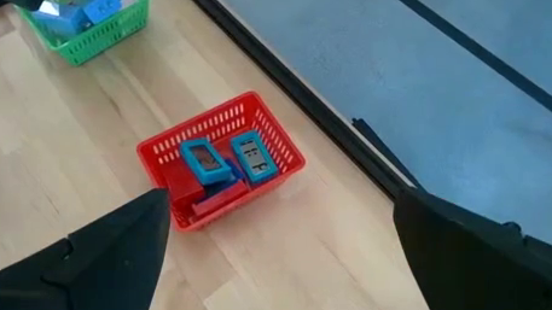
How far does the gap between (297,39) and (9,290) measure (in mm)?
1698

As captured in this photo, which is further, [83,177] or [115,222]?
[83,177]

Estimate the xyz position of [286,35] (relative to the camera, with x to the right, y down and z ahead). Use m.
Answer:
(0.045, -0.516, 1.672)

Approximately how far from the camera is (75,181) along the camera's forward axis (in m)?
0.45

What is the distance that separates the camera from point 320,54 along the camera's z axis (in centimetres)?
164.1

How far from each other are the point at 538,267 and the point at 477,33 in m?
2.00

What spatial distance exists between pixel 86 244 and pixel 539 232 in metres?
1.63

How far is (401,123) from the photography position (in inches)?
60.17

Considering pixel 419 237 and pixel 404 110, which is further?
pixel 404 110

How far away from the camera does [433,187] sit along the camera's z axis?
1422mm

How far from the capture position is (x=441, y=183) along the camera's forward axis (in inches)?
56.30

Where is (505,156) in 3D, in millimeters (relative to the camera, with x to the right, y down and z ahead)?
(851, 2, 1507)

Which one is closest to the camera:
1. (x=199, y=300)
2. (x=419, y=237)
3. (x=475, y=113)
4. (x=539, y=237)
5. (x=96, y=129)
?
(x=419, y=237)

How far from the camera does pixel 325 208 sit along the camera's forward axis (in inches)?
18.34

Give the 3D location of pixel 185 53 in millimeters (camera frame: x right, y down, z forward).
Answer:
(-130, -145, 548)

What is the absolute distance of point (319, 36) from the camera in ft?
5.53

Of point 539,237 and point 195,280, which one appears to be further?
point 539,237

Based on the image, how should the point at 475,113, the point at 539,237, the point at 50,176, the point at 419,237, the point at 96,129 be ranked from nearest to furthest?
the point at 419,237, the point at 50,176, the point at 96,129, the point at 539,237, the point at 475,113

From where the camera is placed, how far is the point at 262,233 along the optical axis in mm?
446

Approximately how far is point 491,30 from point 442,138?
663mm

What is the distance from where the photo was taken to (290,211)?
0.46 metres

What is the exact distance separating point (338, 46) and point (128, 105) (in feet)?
4.32

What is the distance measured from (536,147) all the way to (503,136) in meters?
0.13
